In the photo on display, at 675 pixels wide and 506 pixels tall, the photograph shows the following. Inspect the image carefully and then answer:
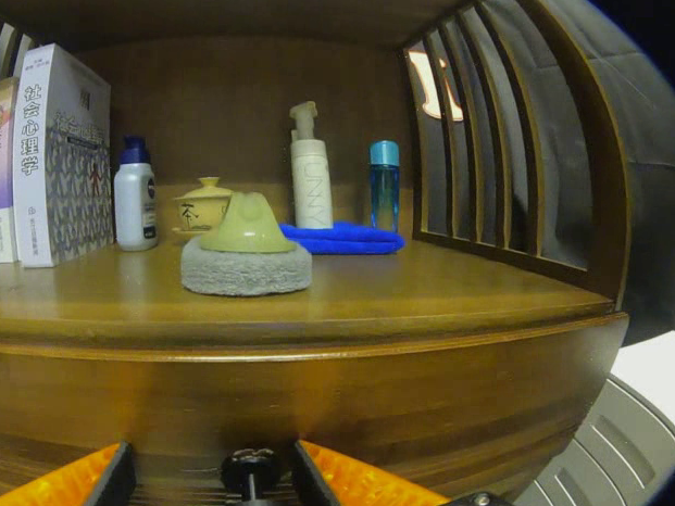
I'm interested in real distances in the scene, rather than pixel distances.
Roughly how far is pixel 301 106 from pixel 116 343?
14.74 inches

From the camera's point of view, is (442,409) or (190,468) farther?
(442,409)

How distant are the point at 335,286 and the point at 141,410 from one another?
12.9 cm

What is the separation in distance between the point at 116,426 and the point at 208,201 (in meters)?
0.27

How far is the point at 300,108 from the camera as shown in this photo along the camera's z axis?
0.40m

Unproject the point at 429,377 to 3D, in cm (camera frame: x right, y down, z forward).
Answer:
(4.5, 6.0, 14.8)

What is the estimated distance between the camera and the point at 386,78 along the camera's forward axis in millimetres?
491

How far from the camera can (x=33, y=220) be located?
0.21 m

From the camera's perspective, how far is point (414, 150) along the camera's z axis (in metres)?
0.51

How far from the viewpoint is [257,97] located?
17.56 inches

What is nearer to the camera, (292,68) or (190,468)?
(190,468)

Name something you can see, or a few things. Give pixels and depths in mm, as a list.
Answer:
- pump bottle (310, 171): 396 mm
- bench (49, 301): 137 mm
- small lidded cup (202, 204): 332 mm
- yellow-green handle (247, 228): 187 mm
- white bottle (135, 198): 302 mm
- folded blue cloth (342, 239): 338 mm

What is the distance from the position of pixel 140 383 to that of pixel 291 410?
6.3cm

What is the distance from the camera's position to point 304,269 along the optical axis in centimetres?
19.2

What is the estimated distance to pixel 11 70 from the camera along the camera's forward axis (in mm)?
225

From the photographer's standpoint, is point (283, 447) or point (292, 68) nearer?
point (283, 447)

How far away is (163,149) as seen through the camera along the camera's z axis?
1.375 ft

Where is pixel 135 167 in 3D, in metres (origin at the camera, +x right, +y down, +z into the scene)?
(-0.190, -0.104, 0.303)
